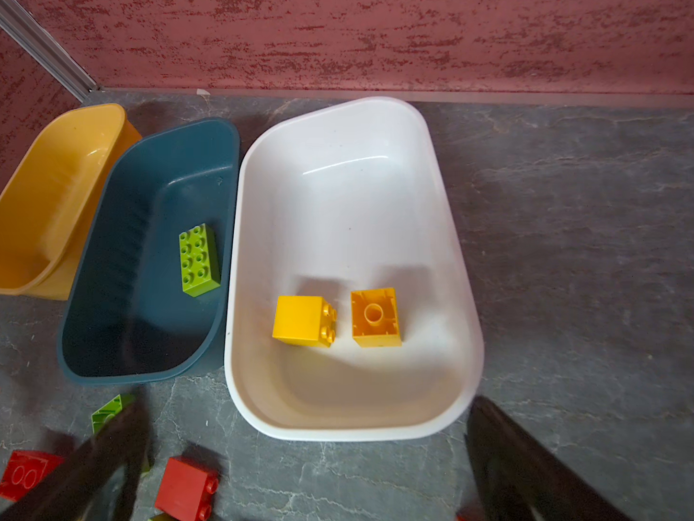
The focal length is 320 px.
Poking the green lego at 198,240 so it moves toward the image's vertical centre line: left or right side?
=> Left.
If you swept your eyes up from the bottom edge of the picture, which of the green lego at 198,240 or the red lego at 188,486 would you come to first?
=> The red lego.
